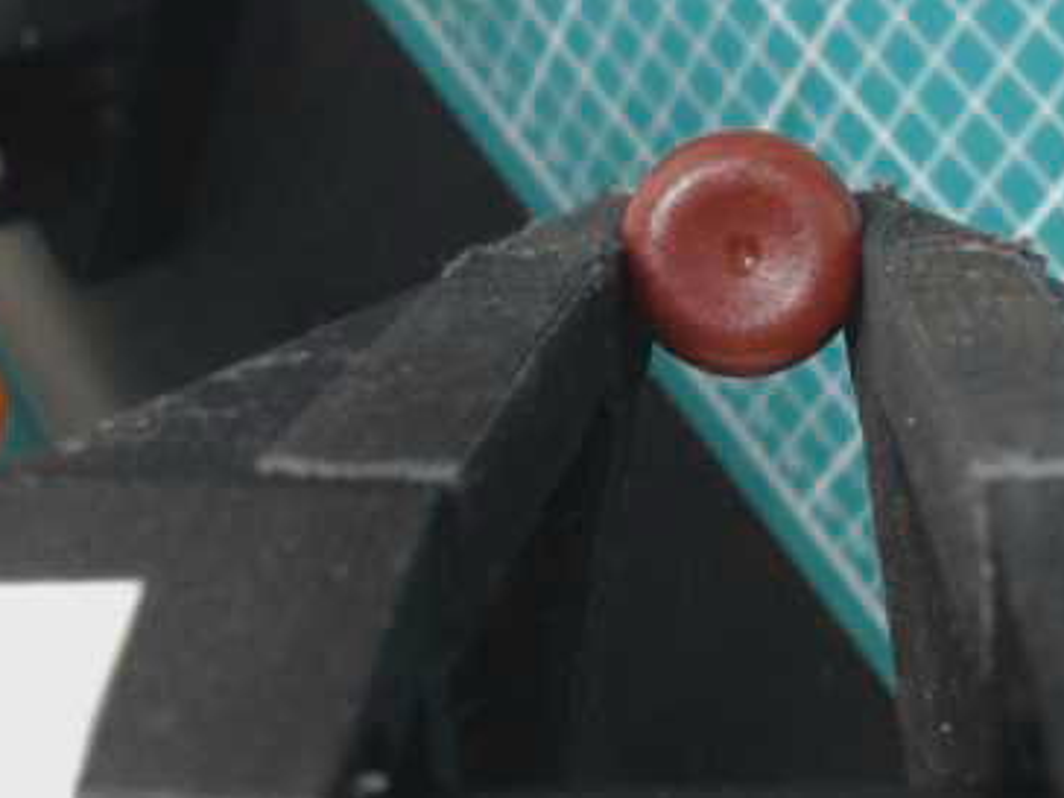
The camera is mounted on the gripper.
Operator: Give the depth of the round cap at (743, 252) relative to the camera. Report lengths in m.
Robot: About 0.140 metres from the camera.
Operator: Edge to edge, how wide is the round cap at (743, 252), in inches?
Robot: Close to 0.7 inches.
